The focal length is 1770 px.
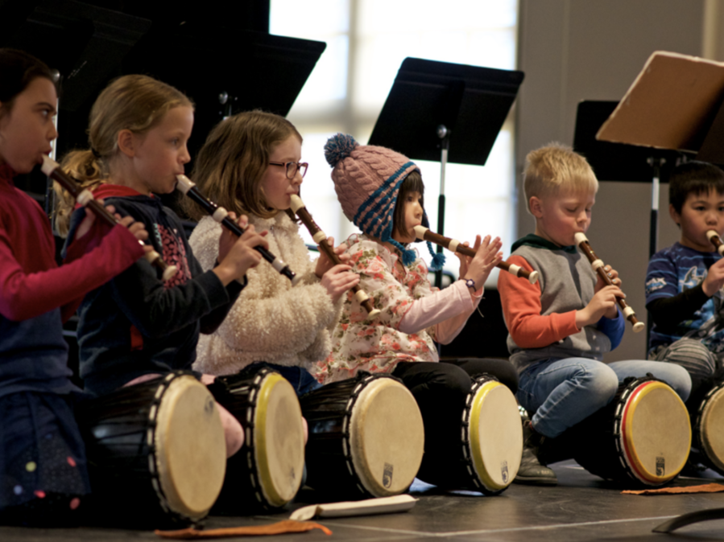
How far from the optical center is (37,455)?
11.3 feet

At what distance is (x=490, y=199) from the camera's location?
40.9 feet

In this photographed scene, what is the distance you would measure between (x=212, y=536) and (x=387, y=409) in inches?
50.9

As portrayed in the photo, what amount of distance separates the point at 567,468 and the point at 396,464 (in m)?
2.51

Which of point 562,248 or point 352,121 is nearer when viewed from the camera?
point 562,248

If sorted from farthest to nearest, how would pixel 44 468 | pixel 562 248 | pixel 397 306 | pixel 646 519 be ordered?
pixel 562 248 → pixel 397 306 → pixel 646 519 → pixel 44 468

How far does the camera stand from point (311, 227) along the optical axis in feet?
16.4

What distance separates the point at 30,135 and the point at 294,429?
1032mm

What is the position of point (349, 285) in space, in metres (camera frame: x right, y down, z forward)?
(-0.03, 0.04, 4.76)

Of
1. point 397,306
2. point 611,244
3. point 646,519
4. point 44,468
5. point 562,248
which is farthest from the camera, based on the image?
point 611,244

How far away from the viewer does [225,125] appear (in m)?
5.24

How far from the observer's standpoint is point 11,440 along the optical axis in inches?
135

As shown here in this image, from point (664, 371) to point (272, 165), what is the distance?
5.80ft

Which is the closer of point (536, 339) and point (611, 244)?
point (536, 339)

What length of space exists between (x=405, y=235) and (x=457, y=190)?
6.91 meters

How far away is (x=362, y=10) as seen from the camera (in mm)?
12969

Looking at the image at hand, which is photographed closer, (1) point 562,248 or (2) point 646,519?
(2) point 646,519

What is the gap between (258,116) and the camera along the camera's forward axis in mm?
5198

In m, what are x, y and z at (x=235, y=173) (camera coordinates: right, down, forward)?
(-0.36, -0.28, 5.08)

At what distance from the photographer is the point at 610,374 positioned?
224 inches

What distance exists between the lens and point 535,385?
605 cm

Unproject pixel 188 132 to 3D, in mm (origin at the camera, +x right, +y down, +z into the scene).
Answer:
(-429, -343, 4374)

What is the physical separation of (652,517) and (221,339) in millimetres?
1260
